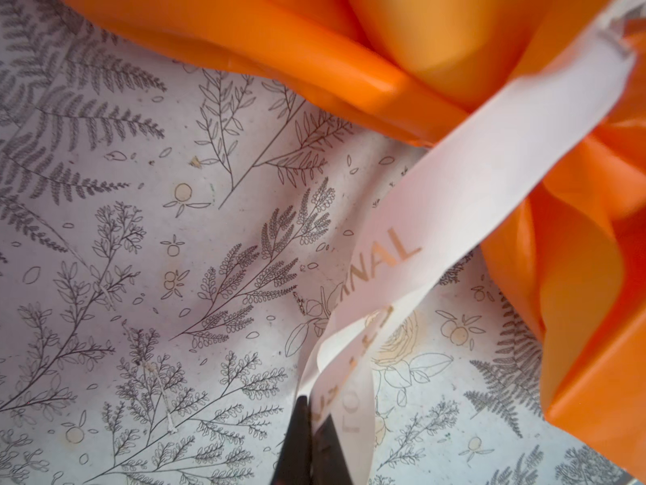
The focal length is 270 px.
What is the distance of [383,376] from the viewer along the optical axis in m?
0.154

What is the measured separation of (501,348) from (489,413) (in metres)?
0.039

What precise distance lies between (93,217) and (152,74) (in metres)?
0.070

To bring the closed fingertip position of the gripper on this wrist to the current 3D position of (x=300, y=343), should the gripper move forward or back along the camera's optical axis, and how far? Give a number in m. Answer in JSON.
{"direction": "forward", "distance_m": 0.054}

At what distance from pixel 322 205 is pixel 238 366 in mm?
93

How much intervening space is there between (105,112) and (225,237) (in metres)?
0.077

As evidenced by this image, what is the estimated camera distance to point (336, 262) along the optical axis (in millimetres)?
145

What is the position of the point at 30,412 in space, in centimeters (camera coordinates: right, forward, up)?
(-15.4, 13.1, -8.3)

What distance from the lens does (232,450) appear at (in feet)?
0.479

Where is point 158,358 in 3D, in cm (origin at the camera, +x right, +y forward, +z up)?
(-8.7, 13.7, -5.7)

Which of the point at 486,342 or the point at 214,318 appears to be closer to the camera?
the point at 214,318

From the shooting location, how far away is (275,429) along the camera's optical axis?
0.486 feet

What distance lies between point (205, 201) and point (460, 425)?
19.0cm

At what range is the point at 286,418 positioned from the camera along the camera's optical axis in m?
0.148

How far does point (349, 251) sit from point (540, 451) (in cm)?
17.3

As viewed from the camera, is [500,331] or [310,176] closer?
[310,176]

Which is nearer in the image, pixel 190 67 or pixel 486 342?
pixel 190 67

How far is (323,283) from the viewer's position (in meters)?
0.145

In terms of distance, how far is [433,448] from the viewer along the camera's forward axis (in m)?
0.162

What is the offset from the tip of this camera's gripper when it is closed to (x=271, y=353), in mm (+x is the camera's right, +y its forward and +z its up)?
(-23, 53, -2)

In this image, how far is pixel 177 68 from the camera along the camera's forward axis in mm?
128

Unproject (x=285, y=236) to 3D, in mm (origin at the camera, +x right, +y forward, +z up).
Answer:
(-20, 140, 2)

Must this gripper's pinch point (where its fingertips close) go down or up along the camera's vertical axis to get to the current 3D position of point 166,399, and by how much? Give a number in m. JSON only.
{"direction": "down", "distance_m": 0.025}

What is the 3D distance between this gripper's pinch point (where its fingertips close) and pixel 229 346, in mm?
67

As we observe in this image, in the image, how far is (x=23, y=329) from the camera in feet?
0.418
